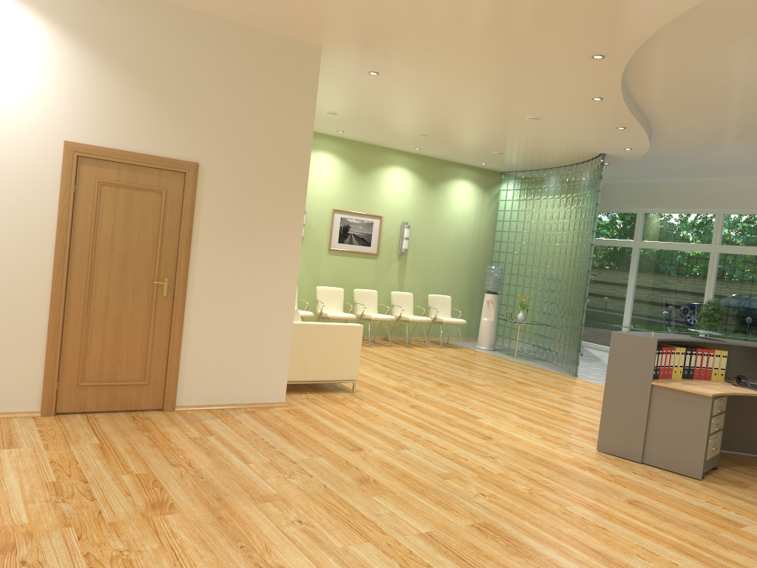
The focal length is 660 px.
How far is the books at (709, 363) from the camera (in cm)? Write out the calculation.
Endpoints: (712, 349), (707, 380)
Actual size ≈ 29.5 cm
Apparent size = √((712 − 707)² + (380 − 349)²) = 31 px
Distance from the camera = focal length × actual size ÷ apparent size = 660 × 29.5 ÷ 31 = 628.1 cm
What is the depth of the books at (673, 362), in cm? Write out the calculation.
Endpoints: (673, 345), (670, 379)
Actual size ≈ 30.3 cm
Apparent size = √((673 − 670)² + (379 − 345)²) = 34 px
Distance from the camera = focal length × actual size ÷ apparent size = 660 × 30.3 ÷ 34 = 588.2 cm
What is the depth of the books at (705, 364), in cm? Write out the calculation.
Endpoints: (705, 348), (701, 380)
Actual size ≈ 29.6 cm
Apparent size = √((705 − 701)² + (380 − 348)²) = 32 px
Distance from the camera = focal length × actual size ÷ apparent size = 660 × 29.6 ÷ 32 = 610.5 cm
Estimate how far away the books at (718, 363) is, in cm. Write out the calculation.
Endpoints: (719, 350), (716, 380)
Actual size ≈ 28.9 cm
Apparent size = √((719 − 716)² + (380 − 350)²) = 30 px
Distance from the camera = focal length × actual size ÷ apparent size = 660 × 28.9 ÷ 30 = 635.8 cm
